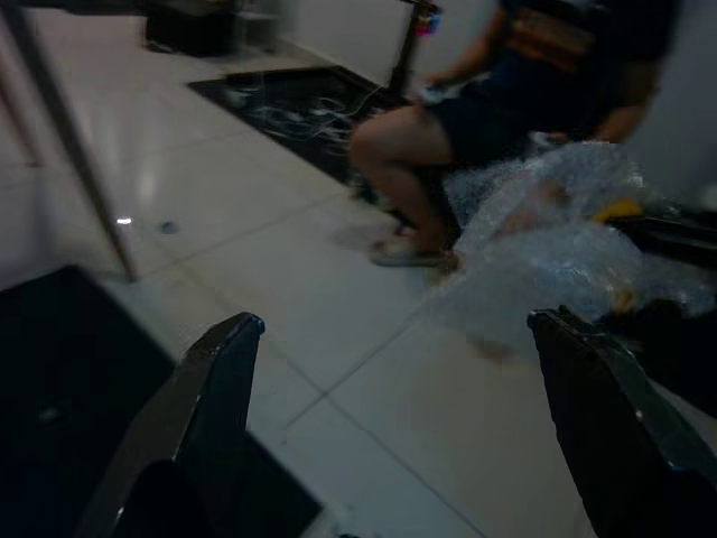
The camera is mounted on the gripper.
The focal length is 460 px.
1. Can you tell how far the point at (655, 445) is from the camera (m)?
about 0.068m
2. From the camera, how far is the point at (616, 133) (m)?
about 1.083m
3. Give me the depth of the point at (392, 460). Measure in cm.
about 92.0cm
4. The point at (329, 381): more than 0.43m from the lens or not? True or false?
true
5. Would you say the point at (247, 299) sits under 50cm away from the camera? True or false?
false
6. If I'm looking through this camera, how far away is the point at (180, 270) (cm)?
about 117.0cm
